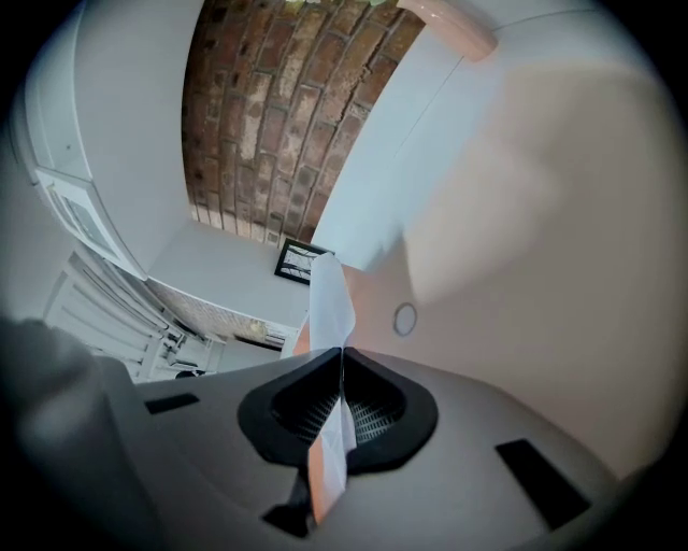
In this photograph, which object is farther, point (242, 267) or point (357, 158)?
point (242, 267)

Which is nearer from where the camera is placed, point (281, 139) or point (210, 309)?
point (281, 139)

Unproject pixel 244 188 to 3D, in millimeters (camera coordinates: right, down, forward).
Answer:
(-304, -249, 422)

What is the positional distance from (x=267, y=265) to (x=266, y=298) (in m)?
0.111

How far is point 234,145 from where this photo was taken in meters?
0.320

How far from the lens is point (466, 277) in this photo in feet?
0.291

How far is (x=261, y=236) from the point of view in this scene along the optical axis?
1.876 ft

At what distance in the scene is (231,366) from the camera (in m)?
1.764

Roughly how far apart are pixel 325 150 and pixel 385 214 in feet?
0.846

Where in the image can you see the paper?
(328, 302)

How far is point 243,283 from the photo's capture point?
1.317 feet

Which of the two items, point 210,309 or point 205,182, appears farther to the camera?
point 210,309

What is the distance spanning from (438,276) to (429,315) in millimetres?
30

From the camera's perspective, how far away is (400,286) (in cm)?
14.9

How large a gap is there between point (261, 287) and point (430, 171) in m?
0.449

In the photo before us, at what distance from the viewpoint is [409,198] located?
0.599 ft

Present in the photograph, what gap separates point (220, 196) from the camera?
17.26 inches

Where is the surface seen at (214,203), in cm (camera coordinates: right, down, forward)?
(-45.5, -23.2, 45.8)
